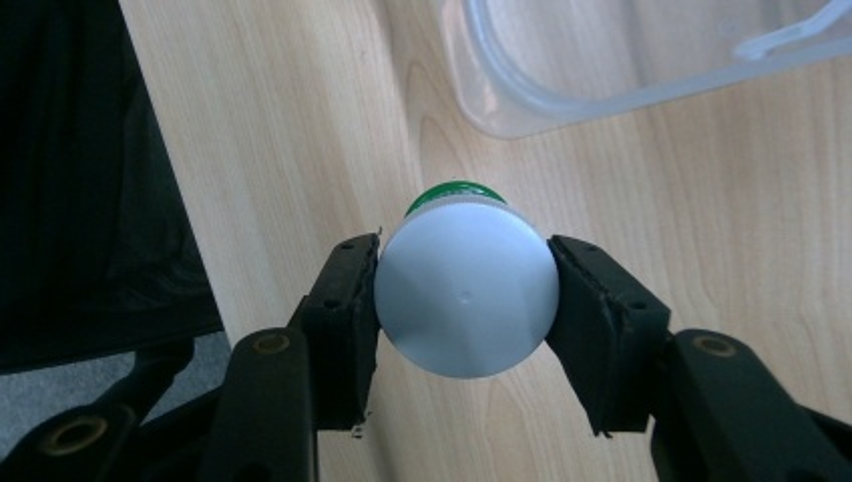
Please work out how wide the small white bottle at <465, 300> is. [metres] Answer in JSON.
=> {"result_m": 0.038}
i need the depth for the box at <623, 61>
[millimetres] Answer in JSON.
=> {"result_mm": 226}
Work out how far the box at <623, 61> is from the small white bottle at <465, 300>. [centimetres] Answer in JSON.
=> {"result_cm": 19.8}
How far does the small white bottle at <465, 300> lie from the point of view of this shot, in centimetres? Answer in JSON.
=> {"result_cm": 8.9}
